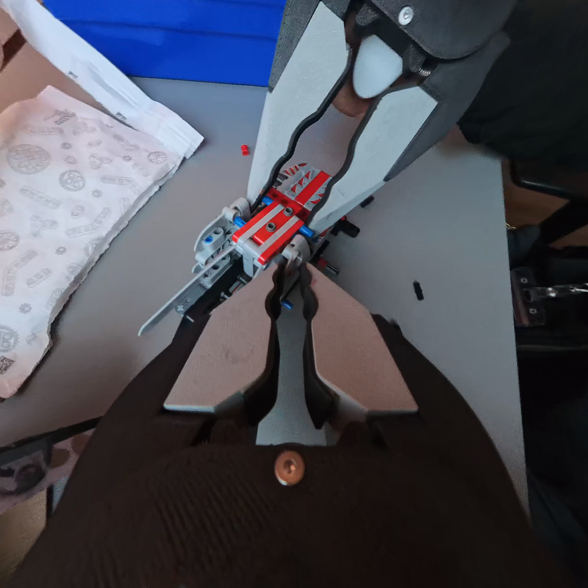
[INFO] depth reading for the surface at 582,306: 26.3 cm
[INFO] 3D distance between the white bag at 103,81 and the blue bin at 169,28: 8.8 cm
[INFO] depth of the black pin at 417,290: 23.9 cm
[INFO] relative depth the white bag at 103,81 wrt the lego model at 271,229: 11.6 cm
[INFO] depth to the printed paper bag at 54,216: 21.6 cm
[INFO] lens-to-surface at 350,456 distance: 5.2 cm
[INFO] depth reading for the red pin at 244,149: 26.8 cm
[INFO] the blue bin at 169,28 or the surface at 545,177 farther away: the surface at 545,177
